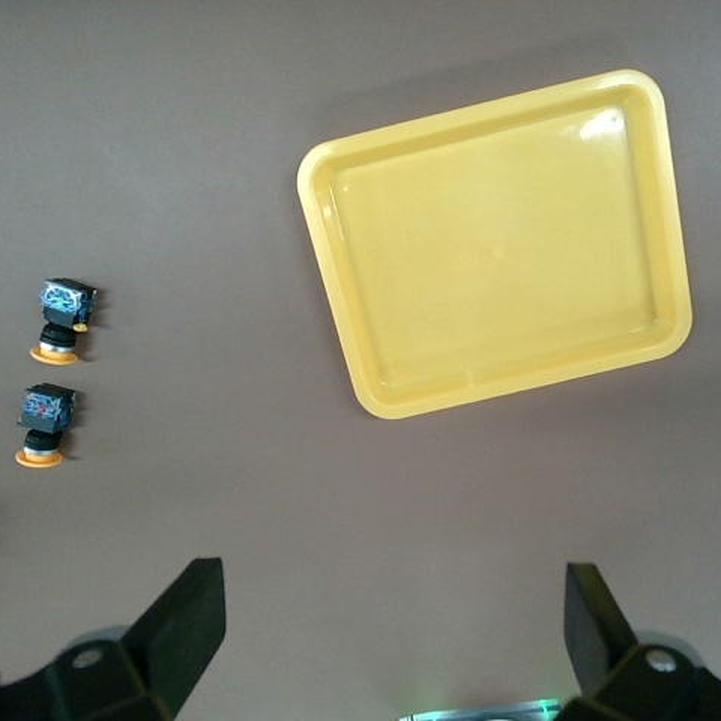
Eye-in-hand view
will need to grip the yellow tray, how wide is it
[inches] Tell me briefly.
13.0 inches
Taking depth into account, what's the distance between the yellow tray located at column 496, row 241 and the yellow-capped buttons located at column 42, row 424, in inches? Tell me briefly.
My estimate is 18.8 inches.
